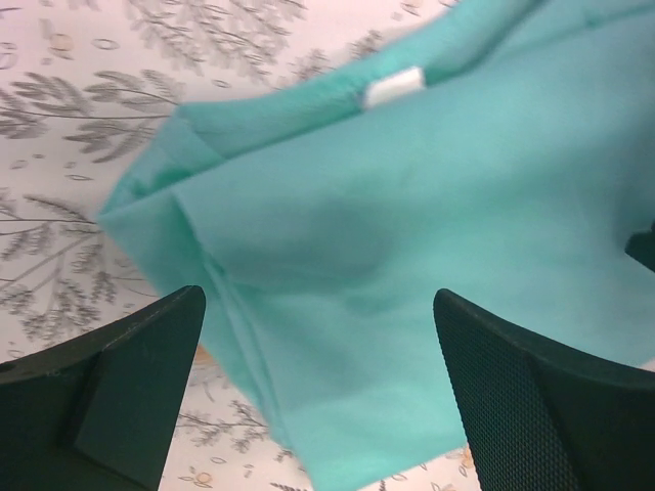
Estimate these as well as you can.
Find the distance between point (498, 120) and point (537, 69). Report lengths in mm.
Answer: 26 millimetres
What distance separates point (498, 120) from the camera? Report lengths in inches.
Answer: 6.4 inches
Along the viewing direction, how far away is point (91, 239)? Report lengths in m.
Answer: 0.182 metres
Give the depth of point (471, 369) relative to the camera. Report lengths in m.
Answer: 0.113 metres
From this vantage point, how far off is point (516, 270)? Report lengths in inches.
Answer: 7.8 inches
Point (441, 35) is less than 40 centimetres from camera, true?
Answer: yep
